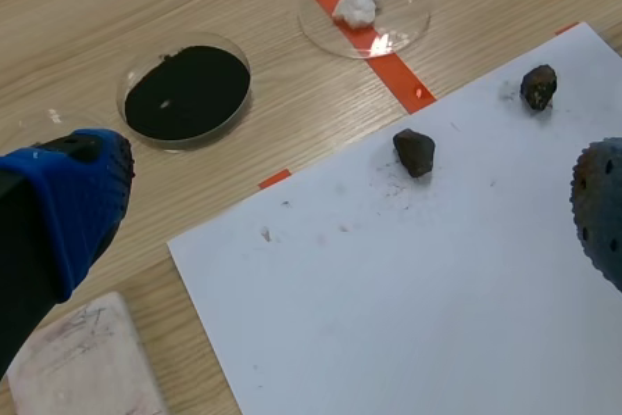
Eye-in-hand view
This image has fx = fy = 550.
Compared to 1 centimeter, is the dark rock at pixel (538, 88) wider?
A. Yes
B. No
A
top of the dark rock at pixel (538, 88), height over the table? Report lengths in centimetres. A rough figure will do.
2 centimeters.
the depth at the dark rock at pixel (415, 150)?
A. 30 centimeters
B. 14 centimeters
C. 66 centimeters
A
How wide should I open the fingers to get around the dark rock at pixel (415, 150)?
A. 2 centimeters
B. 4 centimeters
A
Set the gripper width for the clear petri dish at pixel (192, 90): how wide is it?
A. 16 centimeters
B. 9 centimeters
B
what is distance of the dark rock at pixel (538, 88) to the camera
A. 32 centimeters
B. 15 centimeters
A
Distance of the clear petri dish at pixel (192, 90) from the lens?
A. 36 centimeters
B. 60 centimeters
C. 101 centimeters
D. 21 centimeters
A
